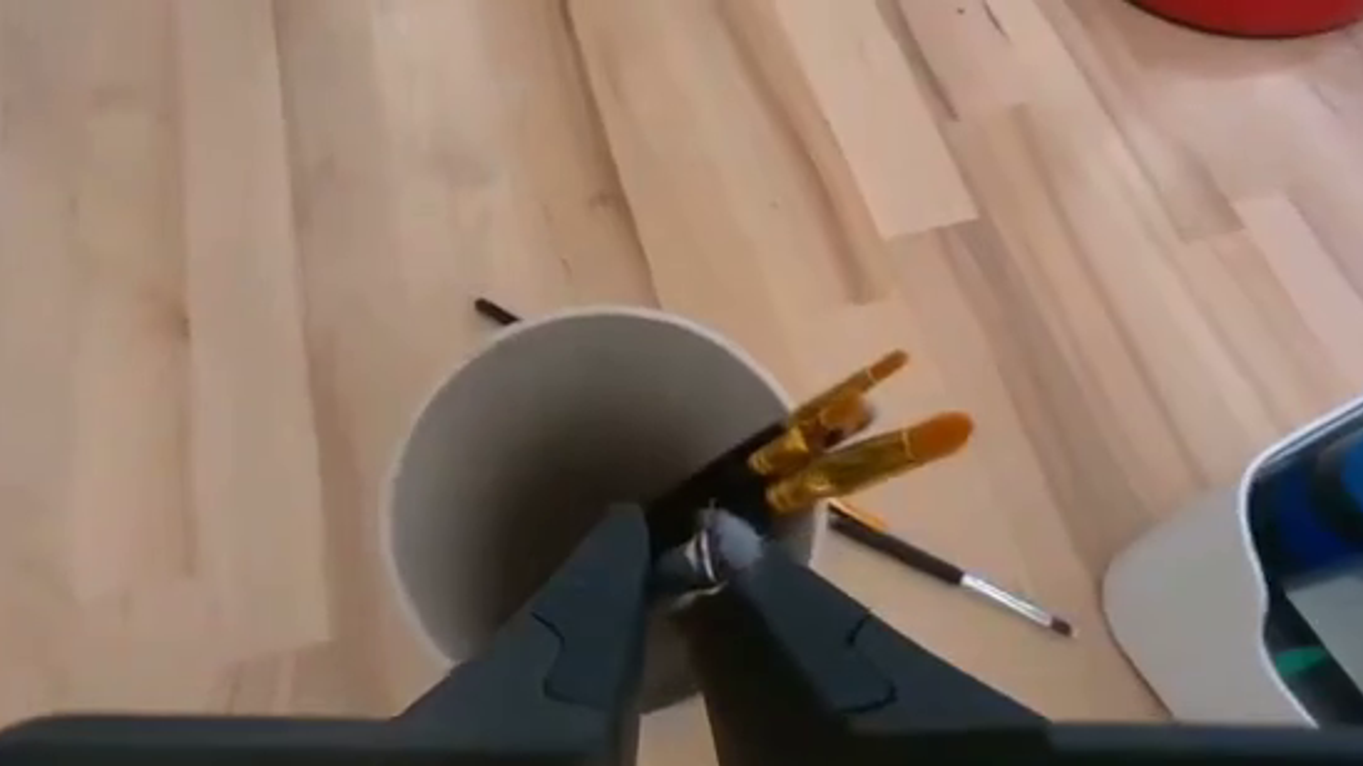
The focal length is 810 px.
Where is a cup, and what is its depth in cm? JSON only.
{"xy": [605, 396], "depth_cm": 18.8}
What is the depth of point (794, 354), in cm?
30.1
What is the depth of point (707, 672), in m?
0.096
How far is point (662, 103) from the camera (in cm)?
35.0
